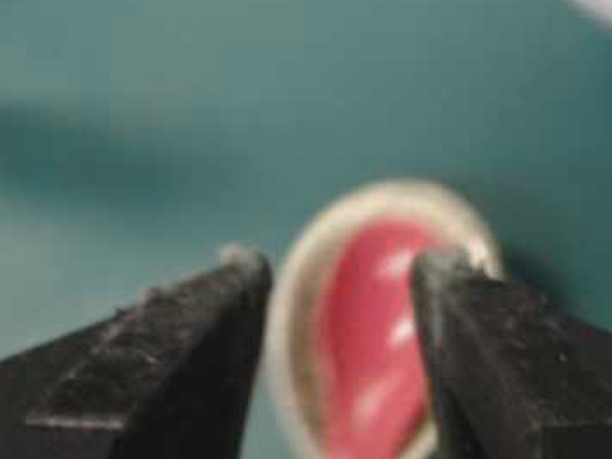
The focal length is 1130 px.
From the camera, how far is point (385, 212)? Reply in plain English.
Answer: Point (385, 212) lies at roughly 32.0 cm from the camera.
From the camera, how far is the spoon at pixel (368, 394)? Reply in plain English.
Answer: The spoon at pixel (368, 394) lies at roughly 30.3 cm from the camera.
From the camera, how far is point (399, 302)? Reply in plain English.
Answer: Point (399, 302) lies at roughly 31.1 cm from the camera.
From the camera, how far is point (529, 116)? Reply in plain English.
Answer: Point (529, 116) lies at roughly 34.8 cm from the camera.
